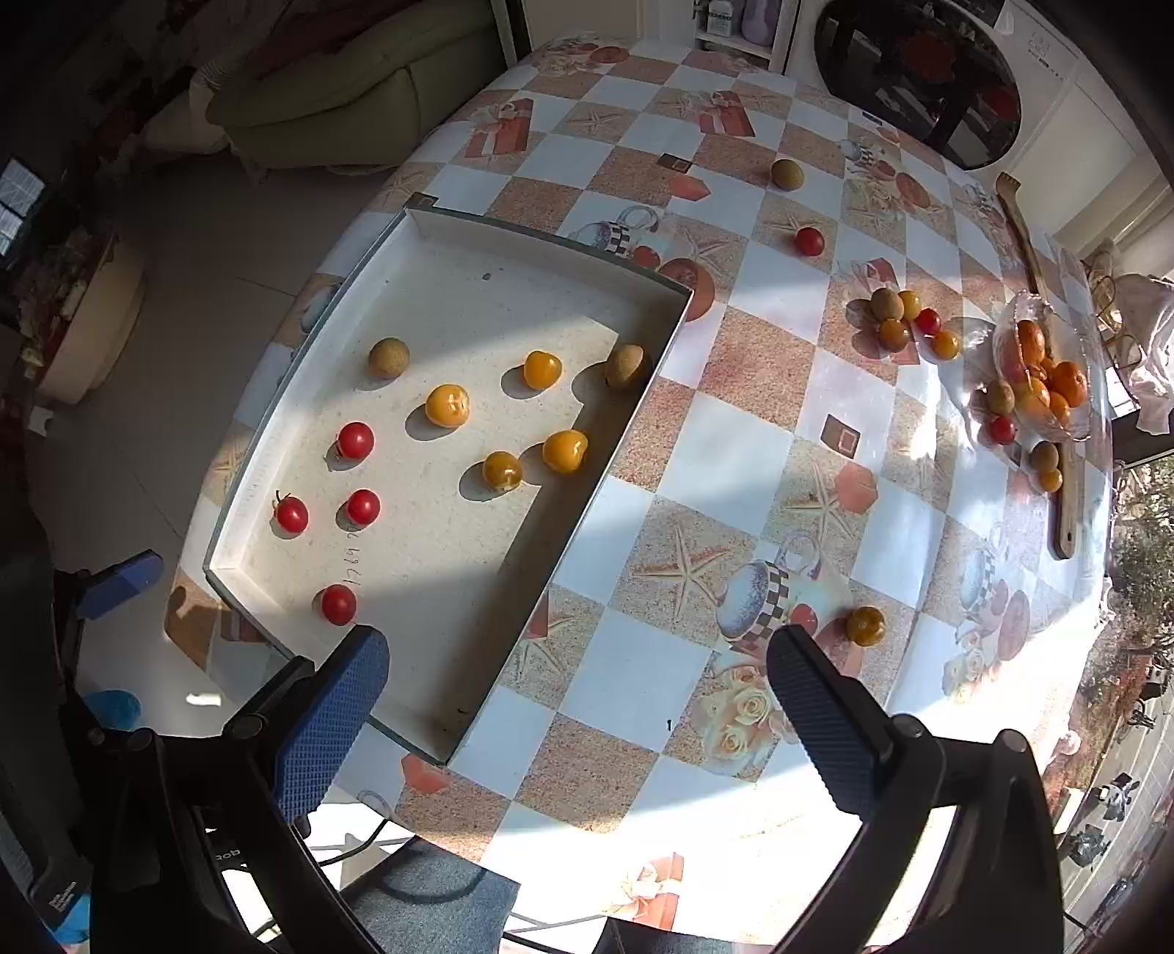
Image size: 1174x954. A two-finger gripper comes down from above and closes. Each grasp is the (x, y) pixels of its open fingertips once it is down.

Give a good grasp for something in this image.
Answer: [[296, 550], [307, 482]]

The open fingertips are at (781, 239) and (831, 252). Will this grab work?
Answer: Yes

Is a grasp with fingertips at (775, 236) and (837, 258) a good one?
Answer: Yes

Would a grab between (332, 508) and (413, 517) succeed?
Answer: Yes

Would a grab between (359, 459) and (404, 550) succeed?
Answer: No

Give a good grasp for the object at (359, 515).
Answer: [[363, 543], [379, 476]]

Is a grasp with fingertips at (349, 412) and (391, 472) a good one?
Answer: Yes

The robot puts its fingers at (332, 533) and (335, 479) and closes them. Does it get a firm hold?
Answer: No

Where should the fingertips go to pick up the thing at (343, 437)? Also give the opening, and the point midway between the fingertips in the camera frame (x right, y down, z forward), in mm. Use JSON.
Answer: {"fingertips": [[349, 478], [380, 414]], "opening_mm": 44, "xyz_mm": [-130, -33, 254]}

